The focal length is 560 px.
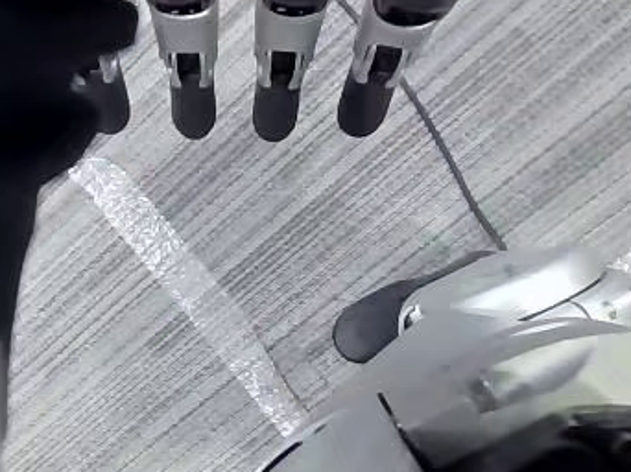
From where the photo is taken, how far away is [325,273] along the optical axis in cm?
63.8

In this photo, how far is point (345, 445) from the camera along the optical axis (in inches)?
5.40

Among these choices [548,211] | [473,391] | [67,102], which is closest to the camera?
[67,102]

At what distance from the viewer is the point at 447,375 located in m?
0.14

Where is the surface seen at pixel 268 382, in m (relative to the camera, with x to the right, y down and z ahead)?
(-0.054, 0.168, 0.639)

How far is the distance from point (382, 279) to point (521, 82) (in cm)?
24.7

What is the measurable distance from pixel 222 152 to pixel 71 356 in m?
0.32

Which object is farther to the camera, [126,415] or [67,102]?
[126,415]

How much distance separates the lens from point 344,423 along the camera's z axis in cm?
15.2

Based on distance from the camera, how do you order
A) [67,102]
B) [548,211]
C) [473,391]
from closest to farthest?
[67,102], [473,391], [548,211]

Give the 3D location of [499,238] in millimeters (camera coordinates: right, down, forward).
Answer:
(185, 3, 631)

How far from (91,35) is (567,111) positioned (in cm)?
64.5

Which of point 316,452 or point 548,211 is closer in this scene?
point 316,452

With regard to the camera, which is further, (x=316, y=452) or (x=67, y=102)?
(x=316, y=452)

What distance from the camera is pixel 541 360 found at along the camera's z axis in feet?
0.45

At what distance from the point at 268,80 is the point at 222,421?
54.5 cm

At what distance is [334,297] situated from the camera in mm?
638

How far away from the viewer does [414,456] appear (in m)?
0.12

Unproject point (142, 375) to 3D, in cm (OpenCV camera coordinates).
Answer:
(-20.6, 16.9, 64.6)

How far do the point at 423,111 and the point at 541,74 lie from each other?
0.12 meters

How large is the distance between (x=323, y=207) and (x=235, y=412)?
0.26 metres

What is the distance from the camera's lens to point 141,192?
649 millimetres

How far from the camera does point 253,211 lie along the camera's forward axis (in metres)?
0.64
